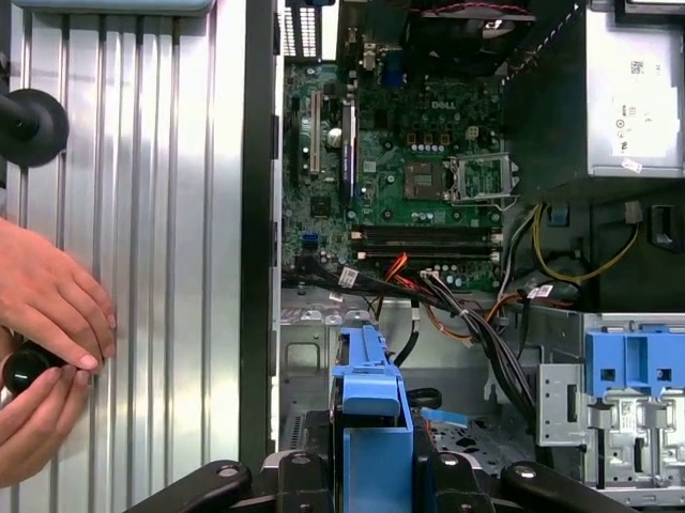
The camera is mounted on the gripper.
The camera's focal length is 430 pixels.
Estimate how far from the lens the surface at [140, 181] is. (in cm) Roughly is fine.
about 46 centimeters
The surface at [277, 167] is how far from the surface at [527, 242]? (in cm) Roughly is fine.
about 30 centimeters
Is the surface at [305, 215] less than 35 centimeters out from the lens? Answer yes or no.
no
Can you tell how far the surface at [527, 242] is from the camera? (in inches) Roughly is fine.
about 18 inches
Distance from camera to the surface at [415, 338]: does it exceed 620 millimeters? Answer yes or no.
no
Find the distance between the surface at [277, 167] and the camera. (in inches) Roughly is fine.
about 12 inches
